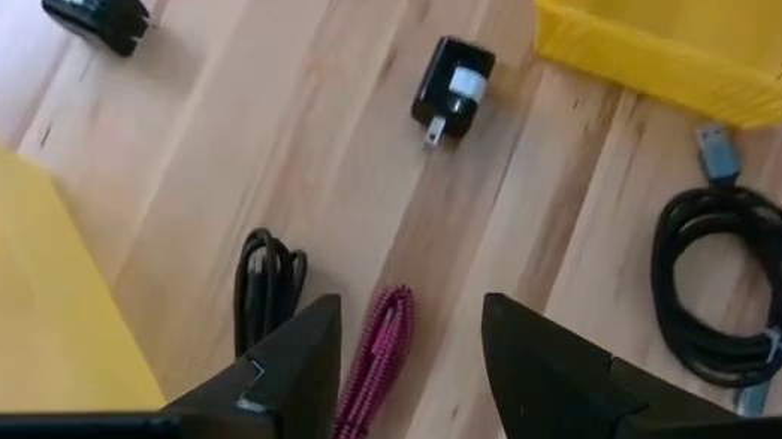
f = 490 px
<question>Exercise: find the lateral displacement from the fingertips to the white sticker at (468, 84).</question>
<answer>Right by 3.6 centimetres.</answer>
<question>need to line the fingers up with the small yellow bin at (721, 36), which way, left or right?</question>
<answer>Right.</answer>
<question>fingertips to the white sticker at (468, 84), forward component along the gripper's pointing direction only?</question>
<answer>16.1 centimetres.</answer>
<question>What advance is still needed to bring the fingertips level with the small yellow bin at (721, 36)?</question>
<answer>20.4 centimetres.</answer>
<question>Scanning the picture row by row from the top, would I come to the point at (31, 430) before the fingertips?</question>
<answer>No.</answer>
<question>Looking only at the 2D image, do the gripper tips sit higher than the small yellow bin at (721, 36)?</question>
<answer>No.</answer>
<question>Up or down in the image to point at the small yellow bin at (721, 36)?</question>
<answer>Up.</answer>
